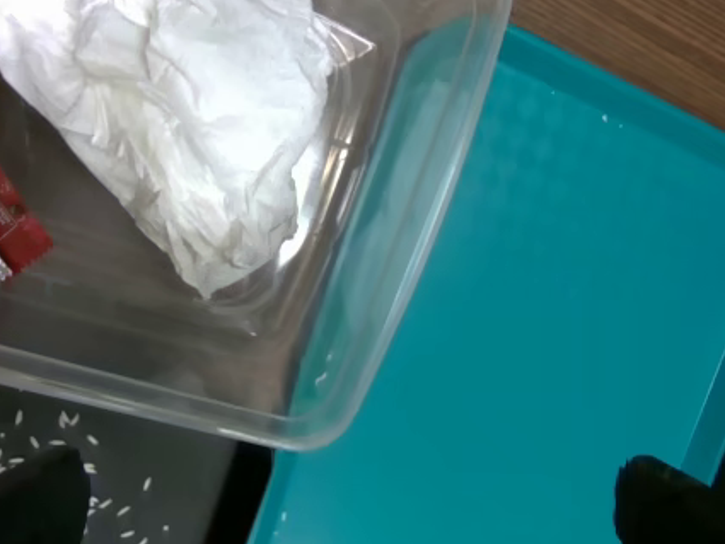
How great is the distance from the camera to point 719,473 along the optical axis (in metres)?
0.383

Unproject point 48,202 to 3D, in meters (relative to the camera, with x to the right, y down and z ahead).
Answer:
(-0.141, -0.031, 0.245)

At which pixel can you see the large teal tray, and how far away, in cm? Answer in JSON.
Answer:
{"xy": [575, 280], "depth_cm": 33.6}

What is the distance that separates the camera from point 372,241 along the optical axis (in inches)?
10.68

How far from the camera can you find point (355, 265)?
0.909 ft

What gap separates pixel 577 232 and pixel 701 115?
0.115 metres

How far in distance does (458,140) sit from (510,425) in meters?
0.213

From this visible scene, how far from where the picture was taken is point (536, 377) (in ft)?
1.110

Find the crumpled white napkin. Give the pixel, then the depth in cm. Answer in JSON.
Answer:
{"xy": [185, 109], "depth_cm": 22.1}

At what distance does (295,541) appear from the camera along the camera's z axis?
0.307 meters

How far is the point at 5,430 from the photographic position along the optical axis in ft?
0.838

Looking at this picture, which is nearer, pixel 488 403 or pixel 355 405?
pixel 355 405

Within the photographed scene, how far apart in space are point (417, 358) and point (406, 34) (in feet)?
0.561

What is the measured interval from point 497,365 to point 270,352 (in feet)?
0.444

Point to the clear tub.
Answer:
[371, 316]

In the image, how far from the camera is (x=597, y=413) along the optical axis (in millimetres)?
357

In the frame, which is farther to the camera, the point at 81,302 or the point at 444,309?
the point at 444,309

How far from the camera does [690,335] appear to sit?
0.369 metres

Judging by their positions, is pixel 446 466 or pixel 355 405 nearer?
pixel 355 405

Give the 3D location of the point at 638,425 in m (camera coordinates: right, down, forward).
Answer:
(0.184, 0.103, 0.368)
